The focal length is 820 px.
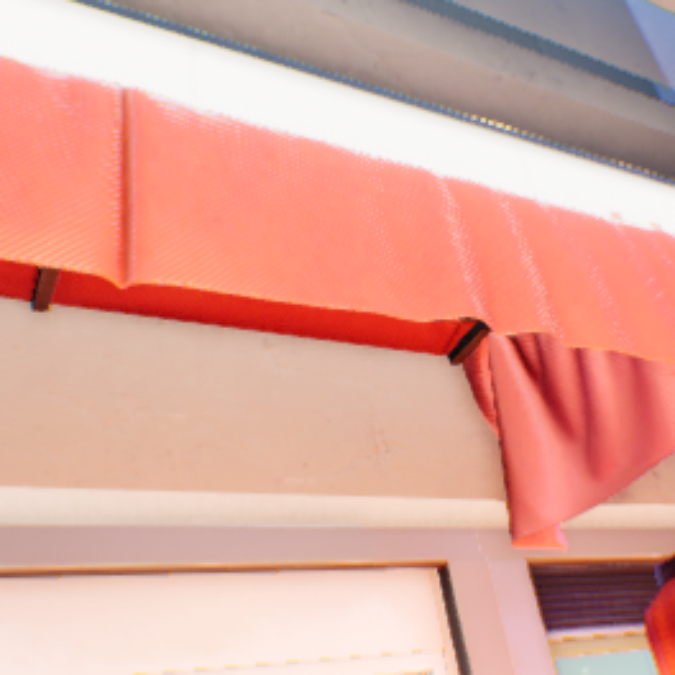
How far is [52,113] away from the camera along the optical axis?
106 cm

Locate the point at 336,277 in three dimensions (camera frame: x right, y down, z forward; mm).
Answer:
(5, -81, 1123)

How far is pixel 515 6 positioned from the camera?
4174mm

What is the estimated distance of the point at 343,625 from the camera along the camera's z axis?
82.1 inches

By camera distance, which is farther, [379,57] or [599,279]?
[379,57]

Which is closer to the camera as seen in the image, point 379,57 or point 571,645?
point 571,645

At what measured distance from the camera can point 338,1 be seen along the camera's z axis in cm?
344

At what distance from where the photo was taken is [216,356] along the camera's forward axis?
7.15ft

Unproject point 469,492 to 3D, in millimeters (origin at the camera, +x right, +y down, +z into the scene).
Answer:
(380, 437, 2262)

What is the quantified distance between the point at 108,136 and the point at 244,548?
4.04 feet

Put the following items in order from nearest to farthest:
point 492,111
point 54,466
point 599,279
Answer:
point 599,279 → point 54,466 → point 492,111

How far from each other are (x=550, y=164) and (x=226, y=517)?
8.47 feet

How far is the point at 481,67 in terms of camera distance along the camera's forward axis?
3.66 m

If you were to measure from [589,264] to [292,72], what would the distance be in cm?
232

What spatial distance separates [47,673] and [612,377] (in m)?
1.42

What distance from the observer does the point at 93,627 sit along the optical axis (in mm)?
1857

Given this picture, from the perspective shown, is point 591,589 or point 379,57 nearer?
point 591,589

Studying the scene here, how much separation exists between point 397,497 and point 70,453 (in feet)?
2.67

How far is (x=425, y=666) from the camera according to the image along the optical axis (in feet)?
6.95

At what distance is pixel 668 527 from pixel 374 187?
198 centimetres

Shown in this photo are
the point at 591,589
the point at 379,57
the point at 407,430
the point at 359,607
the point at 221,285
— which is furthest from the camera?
the point at 379,57

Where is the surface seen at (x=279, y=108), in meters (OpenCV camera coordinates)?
(-0.20, -0.89, 3.25)

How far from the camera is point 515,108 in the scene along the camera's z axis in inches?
153
